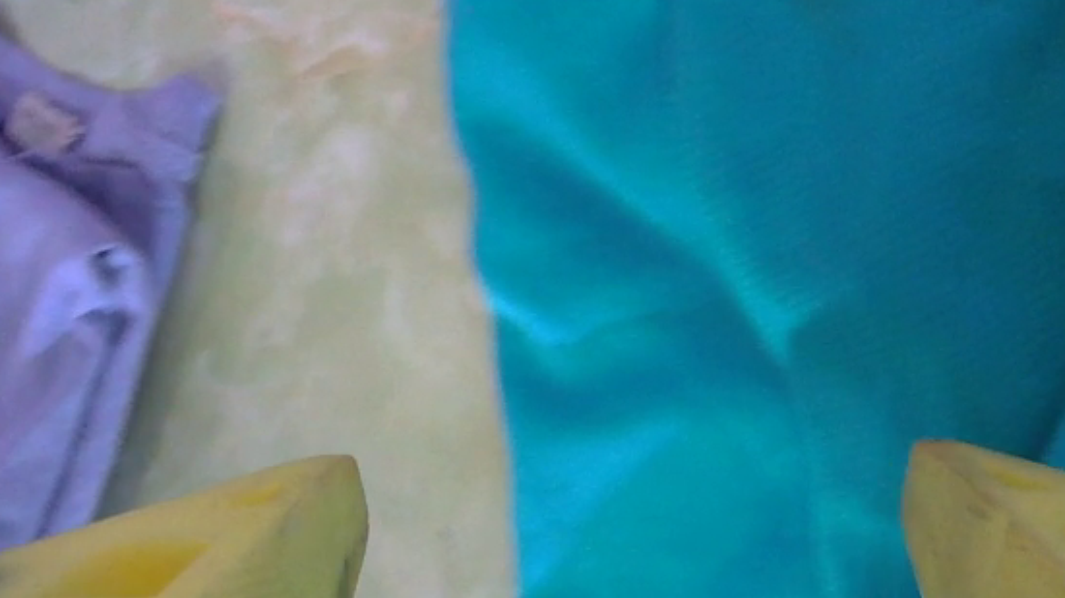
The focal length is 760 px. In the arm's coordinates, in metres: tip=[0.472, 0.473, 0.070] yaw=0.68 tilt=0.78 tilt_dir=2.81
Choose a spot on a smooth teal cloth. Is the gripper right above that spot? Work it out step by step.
Smooth teal cloth: at (843, 22)
Spot straight below the gripper: (742, 444)
Gap right in the picture ≈ 0.026 m
Gap up in the picture ≈ 0.064 m
Picture right, in the arm's axes = (cos(yaw), sin(yaw)) = (cos(0.68), sin(0.68)) = (0.778, 0.629)
Picture up, in the arm's axes = (-sin(yaw), cos(yaw)) = (-0.629, 0.778)
Move = gap right · picture right + gap up · picture up = 0.026 · (0.778, 0.629) + 0.064 · (-0.629, 0.778) = (-0.020, 0.066) m
Target = tip + move = (0.472, 0.473) + (-0.020, 0.066) = (0.452, 0.539) m
Distance to move = √((-0.020)² + 0.066²) = 0.069 m
Lined up (within 0.02 m)? 0.069 ≥ 0.02, so no
